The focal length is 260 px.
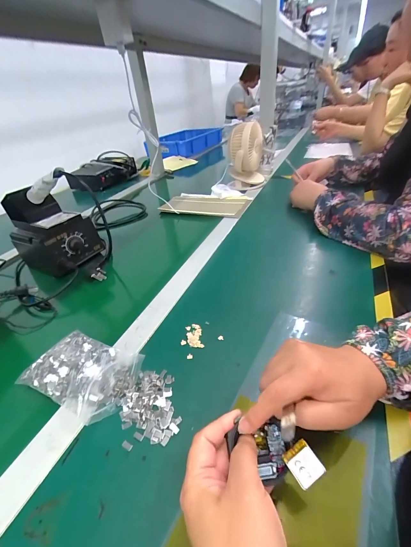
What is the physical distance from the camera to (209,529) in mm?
153

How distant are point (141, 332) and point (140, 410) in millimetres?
117

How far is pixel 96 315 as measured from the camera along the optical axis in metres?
0.62

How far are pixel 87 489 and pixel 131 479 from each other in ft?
0.13

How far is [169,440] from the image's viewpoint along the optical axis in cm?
25.3

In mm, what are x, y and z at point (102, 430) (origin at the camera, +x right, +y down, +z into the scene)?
(-107, 163, 266)

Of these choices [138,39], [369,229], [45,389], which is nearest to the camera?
[45,389]

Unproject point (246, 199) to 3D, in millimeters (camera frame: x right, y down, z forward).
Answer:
(119, -214, 740)

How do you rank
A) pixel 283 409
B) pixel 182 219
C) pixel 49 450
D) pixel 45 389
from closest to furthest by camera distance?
1. pixel 283 409
2. pixel 49 450
3. pixel 45 389
4. pixel 182 219

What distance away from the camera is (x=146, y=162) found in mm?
1147

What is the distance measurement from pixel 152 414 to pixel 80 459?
0.247 feet

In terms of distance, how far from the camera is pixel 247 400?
0.898 feet

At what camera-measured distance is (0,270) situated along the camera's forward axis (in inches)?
23.56

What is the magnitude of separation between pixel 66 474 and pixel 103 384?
0.287 ft

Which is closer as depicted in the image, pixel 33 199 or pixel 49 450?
pixel 49 450

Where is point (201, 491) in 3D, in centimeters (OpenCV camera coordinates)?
(-0.2, 14.7, 17.2)

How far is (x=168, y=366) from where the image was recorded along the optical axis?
321 millimetres

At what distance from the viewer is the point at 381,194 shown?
2.274 ft

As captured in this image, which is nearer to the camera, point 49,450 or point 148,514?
point 148,514

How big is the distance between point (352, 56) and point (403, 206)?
2.22m

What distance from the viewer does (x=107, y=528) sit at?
203mm

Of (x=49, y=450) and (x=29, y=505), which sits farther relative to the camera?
(x=49, y=450)

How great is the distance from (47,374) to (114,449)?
0.12 meters
